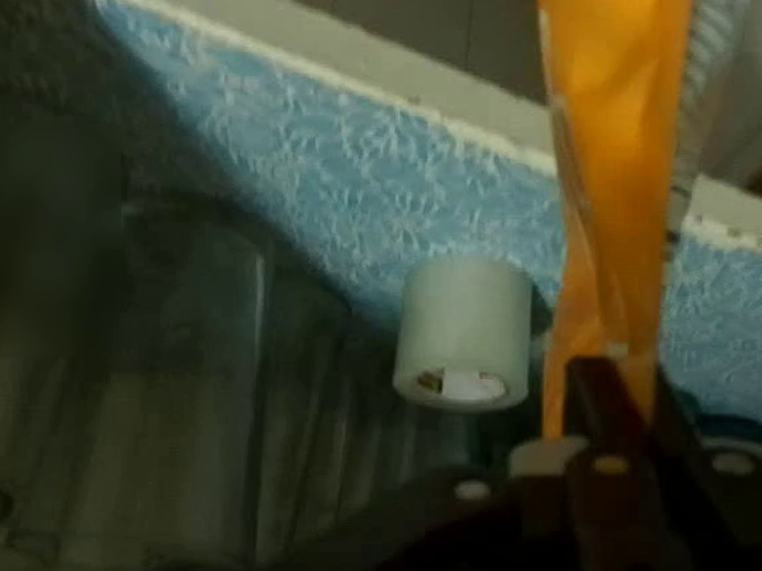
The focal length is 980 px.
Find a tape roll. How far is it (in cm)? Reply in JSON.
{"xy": [462, 349], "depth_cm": 39.9}
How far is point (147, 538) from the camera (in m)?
0.386
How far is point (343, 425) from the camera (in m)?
0.491
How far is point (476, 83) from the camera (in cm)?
33.4
